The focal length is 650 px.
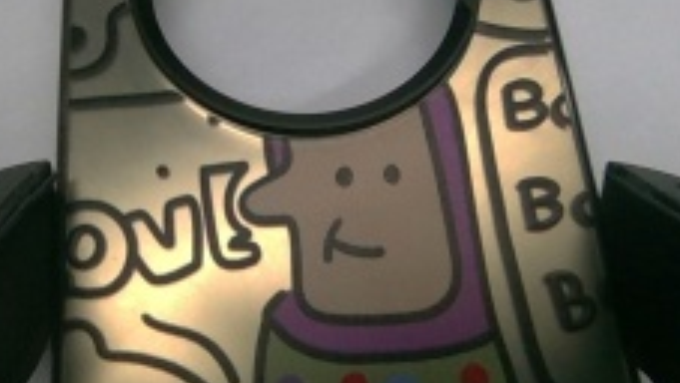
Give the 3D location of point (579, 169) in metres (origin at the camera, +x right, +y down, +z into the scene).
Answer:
(0.031, -0.003, 0.091)

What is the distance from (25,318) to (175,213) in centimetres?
2.2

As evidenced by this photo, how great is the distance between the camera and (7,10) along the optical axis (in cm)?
11.0

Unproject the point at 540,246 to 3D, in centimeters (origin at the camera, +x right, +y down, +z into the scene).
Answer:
(2.5, 0.7, 8.7)

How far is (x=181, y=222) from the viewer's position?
0.085 metres

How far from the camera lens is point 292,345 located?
82 mm

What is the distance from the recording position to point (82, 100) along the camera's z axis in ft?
0.289

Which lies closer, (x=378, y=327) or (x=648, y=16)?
(x=378, y=327)

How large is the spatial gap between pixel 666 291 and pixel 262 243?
0.048 meters

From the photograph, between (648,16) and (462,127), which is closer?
(462,127)

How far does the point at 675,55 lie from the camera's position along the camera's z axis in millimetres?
120

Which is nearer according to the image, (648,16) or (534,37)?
(534,37)

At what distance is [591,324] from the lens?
8.5 centimetres

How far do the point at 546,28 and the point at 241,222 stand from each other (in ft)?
0.171

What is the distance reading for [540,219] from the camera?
0.088m

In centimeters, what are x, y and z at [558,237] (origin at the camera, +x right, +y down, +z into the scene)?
(2.8, 0.6, 8.8)

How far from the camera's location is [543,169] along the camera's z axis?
9.1cm

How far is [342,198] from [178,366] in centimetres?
3.0

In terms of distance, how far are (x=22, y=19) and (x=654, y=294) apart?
0.349 ft

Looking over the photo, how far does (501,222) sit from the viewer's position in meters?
0.088
